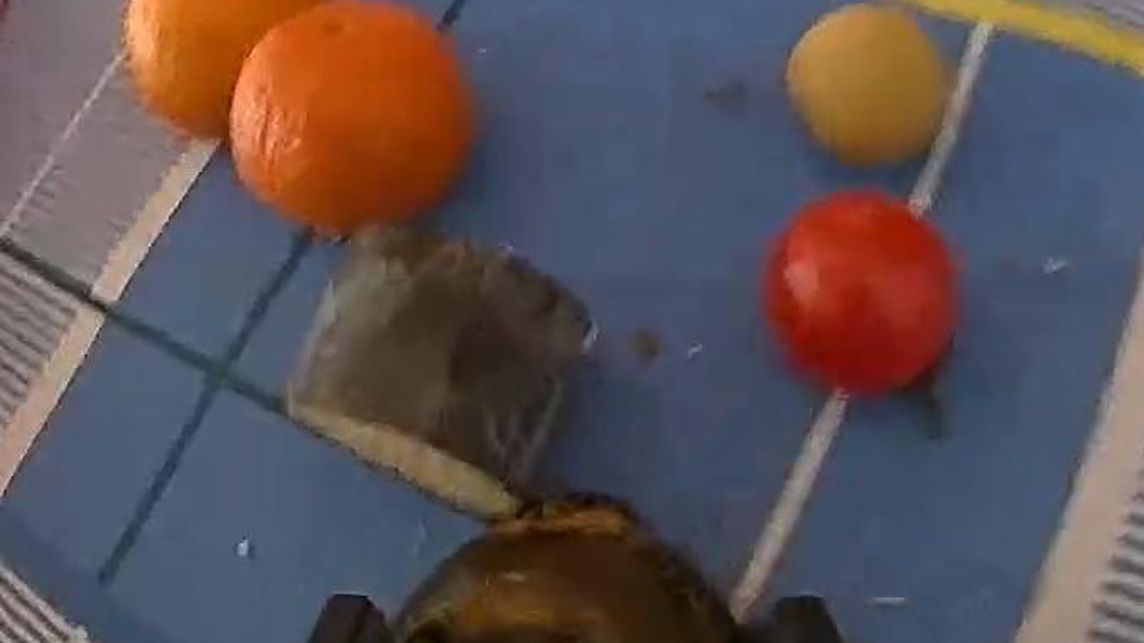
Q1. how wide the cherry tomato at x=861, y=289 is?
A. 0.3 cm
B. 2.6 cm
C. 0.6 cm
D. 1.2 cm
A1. B.

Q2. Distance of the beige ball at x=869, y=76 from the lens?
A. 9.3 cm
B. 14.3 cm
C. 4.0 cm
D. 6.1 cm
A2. B.

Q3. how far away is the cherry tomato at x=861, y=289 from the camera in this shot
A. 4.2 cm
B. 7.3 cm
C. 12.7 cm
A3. C.

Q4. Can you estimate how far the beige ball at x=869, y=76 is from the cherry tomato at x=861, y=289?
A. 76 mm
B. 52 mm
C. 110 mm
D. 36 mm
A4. D.

